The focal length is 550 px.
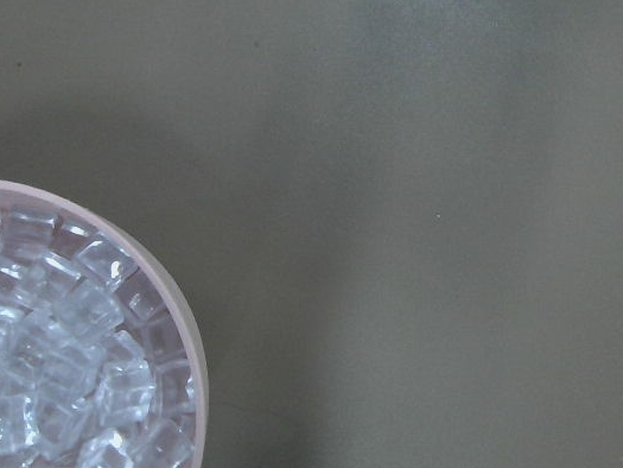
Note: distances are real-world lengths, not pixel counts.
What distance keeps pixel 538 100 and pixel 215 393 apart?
255 mm

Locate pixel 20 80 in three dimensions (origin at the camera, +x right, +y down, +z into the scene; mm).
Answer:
(-174, -92, 331)

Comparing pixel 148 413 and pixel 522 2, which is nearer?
pixel 148 413

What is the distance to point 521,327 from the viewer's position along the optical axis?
1.039 feet

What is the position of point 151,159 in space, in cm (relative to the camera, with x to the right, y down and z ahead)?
(-9.5, -4.4, 32.8)

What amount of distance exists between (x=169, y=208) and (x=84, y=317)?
8.3 centimetres

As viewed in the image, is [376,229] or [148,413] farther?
[376,229]

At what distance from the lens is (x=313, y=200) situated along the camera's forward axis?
0.32 metres

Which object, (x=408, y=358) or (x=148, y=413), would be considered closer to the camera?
(x=148, y=413)

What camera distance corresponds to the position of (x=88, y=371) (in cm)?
27.4

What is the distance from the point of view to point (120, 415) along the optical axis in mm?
276

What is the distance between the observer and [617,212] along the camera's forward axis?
0.31m

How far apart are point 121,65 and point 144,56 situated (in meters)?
0.01

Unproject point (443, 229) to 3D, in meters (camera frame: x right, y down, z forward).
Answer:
(0.077, -0.002, 0.318)

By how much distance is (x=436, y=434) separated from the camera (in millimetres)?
322

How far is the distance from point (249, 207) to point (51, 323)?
12.0cm

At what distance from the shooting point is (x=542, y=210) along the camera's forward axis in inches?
12.36

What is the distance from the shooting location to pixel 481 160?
12.41 inches

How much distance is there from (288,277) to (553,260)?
0.506ft

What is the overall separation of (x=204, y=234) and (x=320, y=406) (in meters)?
0.12

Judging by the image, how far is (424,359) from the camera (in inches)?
12.64
